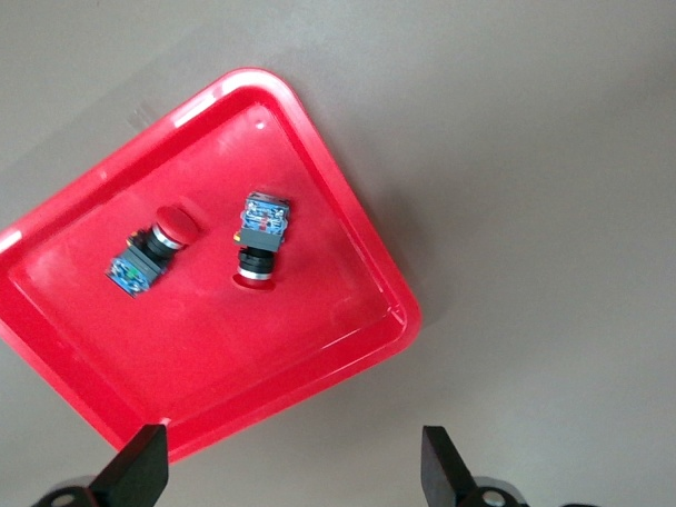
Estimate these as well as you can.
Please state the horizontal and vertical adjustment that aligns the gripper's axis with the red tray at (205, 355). left by 0.105 m, down by 0.041 m
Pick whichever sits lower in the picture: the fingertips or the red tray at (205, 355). the fingertips
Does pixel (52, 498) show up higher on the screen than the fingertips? no
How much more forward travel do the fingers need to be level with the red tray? 0.249 m
